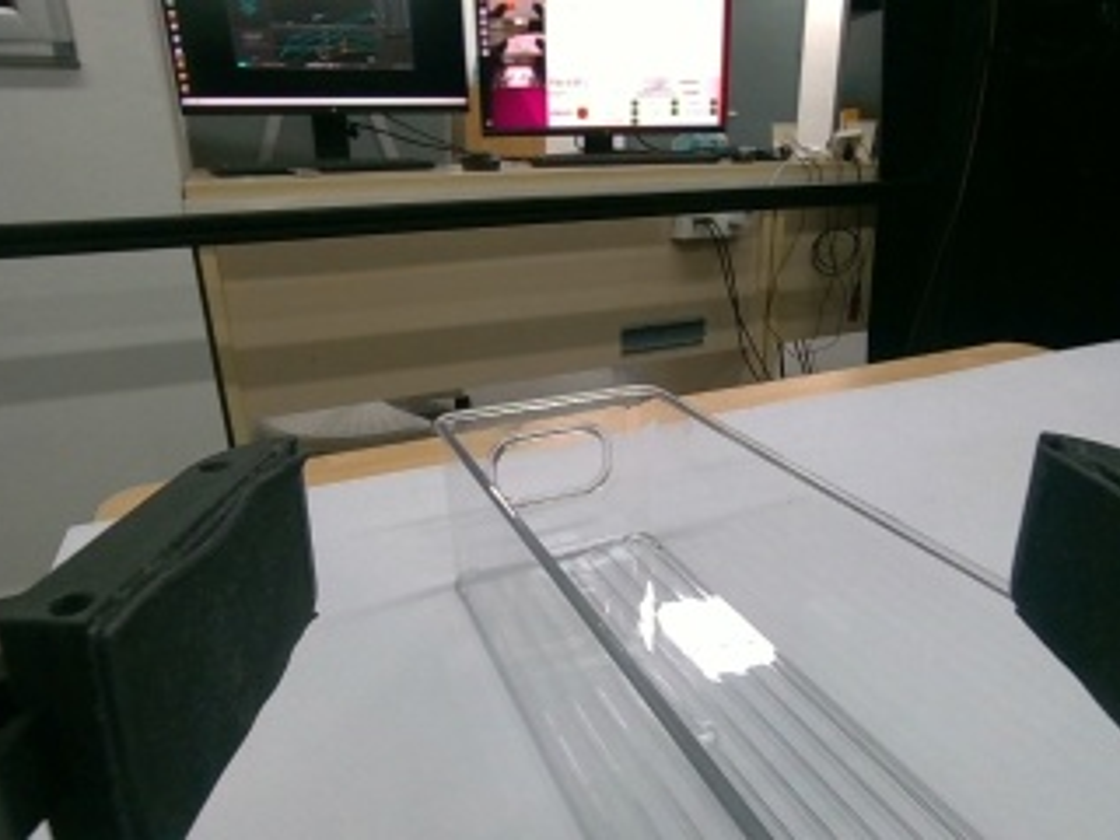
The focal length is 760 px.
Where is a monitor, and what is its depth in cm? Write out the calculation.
Pixel: (600, 68)
Edges: (481, 75), (726, 75)
Apparent span = 726 - 481 = 245 px
Actual span ≈ 62.2 cm
Depth = focal length · actual span / apparent span = 760 · 62.2 / 245 = 192.9 cm
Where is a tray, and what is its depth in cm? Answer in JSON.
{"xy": [617, 495], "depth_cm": 34.2}
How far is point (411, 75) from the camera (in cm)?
171.4
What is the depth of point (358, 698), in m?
0.255
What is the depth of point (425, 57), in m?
1.713
